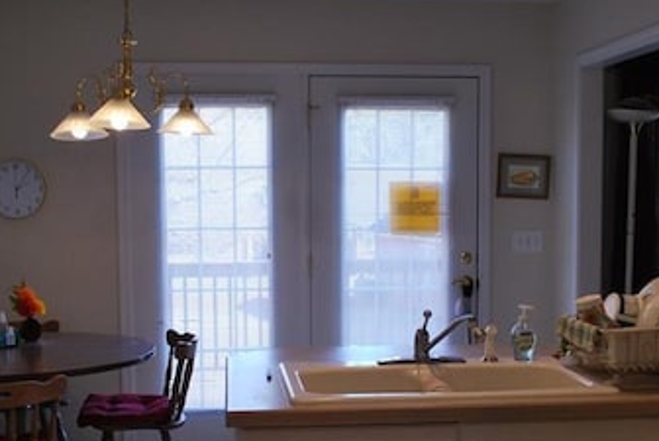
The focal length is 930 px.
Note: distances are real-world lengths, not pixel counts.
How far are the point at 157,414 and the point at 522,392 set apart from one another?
2036mm

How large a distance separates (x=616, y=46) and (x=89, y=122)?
231 centimetres

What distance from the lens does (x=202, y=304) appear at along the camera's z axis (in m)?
4.83

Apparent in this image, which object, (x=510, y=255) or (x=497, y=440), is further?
(x=510, y=255)

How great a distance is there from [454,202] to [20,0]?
2.42m

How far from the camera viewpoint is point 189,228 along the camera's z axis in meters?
4.80

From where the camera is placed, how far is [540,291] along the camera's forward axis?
5003 mm

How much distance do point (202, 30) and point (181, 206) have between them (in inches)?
35.5

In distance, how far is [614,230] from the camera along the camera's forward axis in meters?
4.93

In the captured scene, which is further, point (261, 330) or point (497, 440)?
point (261, 330)

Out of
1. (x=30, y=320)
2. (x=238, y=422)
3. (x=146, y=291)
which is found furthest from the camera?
(x=146, y=291)

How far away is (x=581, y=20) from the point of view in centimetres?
463

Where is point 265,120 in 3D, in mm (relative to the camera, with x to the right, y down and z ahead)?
(-328, -511, 4841)

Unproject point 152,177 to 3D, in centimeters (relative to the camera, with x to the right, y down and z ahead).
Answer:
(-90, -22, 477)

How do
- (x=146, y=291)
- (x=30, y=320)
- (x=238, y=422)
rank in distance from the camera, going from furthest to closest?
(x=146, y=291), (x=30, y=320), (x=238, y=422)

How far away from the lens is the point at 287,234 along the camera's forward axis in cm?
484

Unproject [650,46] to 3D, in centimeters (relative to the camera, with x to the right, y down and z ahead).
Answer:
(134, -73, 396)

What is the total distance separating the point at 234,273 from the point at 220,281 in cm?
8

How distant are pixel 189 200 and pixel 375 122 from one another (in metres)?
1.04

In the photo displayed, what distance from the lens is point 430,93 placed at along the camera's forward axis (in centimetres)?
491

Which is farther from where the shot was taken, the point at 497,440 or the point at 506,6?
the point at 506,6

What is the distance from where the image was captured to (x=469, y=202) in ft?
16.2

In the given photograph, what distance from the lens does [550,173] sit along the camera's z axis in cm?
496
